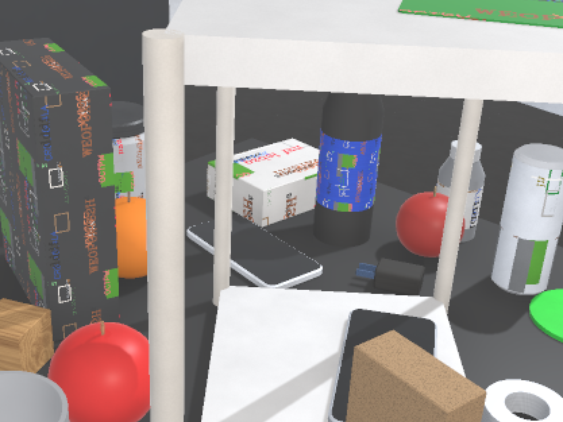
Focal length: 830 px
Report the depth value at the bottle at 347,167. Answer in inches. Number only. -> 31.8
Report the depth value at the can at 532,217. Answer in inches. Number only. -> 29.2
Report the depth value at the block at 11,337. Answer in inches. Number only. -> 23.7
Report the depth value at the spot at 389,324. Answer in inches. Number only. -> 26.6
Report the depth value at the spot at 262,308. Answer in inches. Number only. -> 27.7
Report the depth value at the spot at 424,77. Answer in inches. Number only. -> 11.4
